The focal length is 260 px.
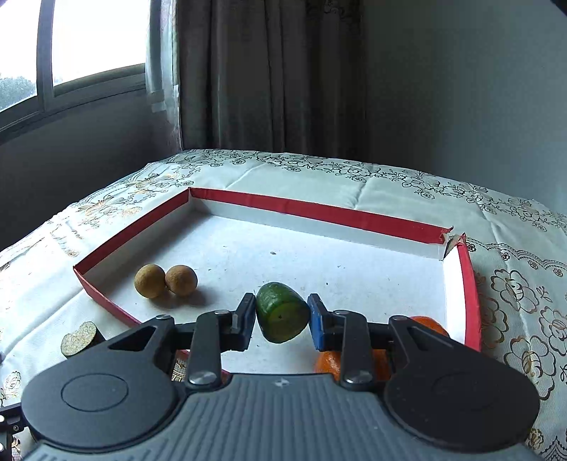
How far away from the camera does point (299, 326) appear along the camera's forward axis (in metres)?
0.13

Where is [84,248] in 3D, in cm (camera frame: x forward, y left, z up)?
(27.7, 25.6, -1.6)

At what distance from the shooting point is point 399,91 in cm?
92.3

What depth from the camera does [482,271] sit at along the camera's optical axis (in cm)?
22.0

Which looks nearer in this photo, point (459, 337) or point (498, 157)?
point (459, 337)

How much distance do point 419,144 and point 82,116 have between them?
1248mm

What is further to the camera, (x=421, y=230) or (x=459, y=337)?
(x=421, y=230)

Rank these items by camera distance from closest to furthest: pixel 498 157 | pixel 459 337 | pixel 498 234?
1. pixel 459 337
2. pixel 498 234
3. pixel 498 157

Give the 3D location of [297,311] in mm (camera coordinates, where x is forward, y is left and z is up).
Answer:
(124, -8, -36)

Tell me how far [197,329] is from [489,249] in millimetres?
326

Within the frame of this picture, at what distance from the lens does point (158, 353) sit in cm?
6.6

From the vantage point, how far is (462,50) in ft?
2.08

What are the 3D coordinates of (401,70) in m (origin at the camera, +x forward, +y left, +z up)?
(0.872, -0.509, 0.694)

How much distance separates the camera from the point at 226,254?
257mm

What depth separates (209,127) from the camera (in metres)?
0.70

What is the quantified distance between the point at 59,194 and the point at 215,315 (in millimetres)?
864

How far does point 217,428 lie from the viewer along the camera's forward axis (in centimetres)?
4.0

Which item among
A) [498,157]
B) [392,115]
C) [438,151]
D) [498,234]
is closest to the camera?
[498,234]

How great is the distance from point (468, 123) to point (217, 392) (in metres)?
1.11

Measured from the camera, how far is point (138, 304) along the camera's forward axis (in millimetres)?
199

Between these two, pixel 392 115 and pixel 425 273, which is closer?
pixel 425 273

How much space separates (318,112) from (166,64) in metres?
0.64

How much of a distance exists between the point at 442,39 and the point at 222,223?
109.2cm
